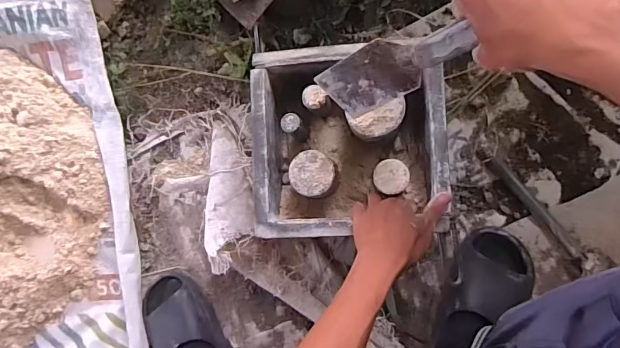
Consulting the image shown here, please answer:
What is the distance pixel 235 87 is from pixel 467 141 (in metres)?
0.370

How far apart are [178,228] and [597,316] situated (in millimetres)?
595

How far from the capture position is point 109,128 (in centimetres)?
73.2

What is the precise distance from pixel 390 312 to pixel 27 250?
24.25 inches

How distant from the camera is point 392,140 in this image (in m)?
0.637

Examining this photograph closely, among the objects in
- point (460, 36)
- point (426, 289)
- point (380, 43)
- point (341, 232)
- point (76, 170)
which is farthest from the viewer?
point (76, 170)

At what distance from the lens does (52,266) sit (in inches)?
28.63

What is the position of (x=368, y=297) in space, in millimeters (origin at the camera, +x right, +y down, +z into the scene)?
(54, 115, 413)

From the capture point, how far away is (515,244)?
0.615 meters

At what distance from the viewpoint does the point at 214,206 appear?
66.5cm

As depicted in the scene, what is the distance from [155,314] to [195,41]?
1.456 feet

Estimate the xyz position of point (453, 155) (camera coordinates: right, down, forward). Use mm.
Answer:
(215, -27, 663)

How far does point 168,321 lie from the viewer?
0.671m

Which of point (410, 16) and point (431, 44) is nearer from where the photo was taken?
point (431, 44)

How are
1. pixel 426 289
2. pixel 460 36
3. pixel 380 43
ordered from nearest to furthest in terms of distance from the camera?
pixel 460 36 < pixel 380 43 < pixel 426 289

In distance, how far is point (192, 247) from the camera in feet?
2.373

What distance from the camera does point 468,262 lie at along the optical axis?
0.597m

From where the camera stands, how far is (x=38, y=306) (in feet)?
2.403

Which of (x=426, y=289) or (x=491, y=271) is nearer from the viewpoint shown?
(x=491, y=271)

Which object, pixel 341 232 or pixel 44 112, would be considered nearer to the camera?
pixel 341 232

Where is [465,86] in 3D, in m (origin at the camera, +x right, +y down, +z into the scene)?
(0.232, -0.131, 0.661)

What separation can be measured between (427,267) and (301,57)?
358mm

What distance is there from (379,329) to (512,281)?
196 millimetres
